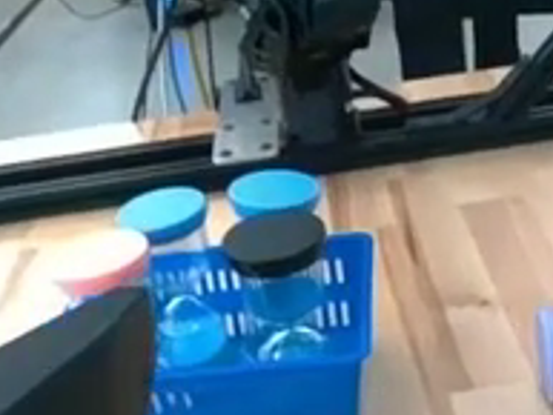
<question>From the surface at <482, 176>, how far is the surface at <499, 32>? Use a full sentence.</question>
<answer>Measured in 3D, the distance from the surface at <482, 176> to the surface at <499, 32> is 14.8 in.</answer>
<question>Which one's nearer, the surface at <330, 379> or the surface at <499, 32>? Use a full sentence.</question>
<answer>In this photo, of the surface at <330, 379> and the surface at <499, 32>, the one closer to the camera is the surface at <330, 379>.</answer>
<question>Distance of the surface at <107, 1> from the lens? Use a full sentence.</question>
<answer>The distance from the camera to the surface at <107, 1> is 188.5 in.</answer>
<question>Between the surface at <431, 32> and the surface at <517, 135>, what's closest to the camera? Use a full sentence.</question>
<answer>Between the surface at <431, 32> and the surface at <517, 135>, the one more in the foreground is the surface at <517, 135>.</answer>
